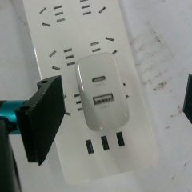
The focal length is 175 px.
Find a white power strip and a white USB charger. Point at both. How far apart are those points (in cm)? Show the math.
White power strip: at (61, 36), depth ≈ 16.0 cm
White USB charger: at (101, 91), depth ≈ 15.6 cm
Difference in the image plane ≈ 6.3 cm
Depth difference = 16.0 - 15.6 = 0.4 cm
Total distance = sqrt(difference in the image plane^2 + depth difference^2) = sqrt(6.3^2 + 0.4^2) = 6.3 cm
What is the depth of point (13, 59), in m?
0.19
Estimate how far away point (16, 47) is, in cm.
19.0
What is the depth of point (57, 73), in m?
0.16
